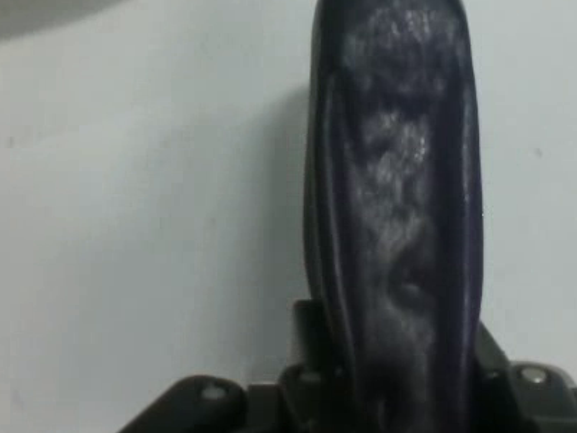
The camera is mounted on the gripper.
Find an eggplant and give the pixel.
column 397, row 166
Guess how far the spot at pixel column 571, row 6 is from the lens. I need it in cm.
Around 26.6 cm
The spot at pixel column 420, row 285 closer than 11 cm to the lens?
Nope
